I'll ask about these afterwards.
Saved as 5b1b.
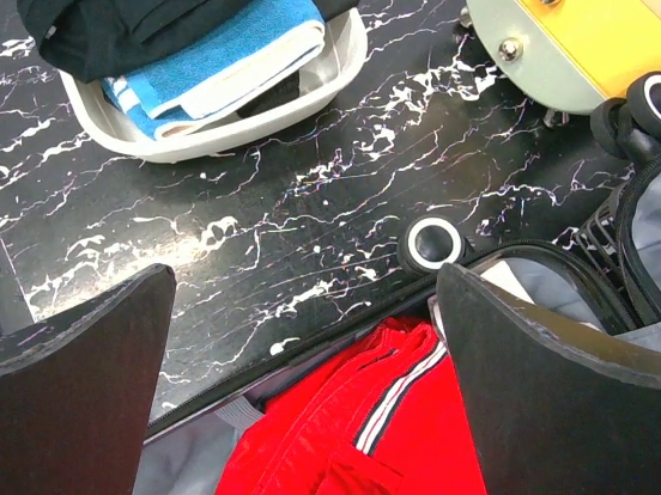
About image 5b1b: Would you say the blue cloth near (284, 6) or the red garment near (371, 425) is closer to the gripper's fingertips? red garment
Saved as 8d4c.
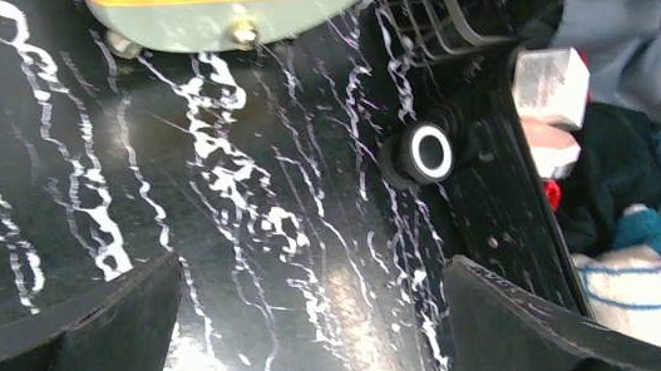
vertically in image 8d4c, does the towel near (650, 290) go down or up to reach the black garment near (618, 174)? up
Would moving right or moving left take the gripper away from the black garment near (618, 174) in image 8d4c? left
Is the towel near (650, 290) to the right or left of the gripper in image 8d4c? right
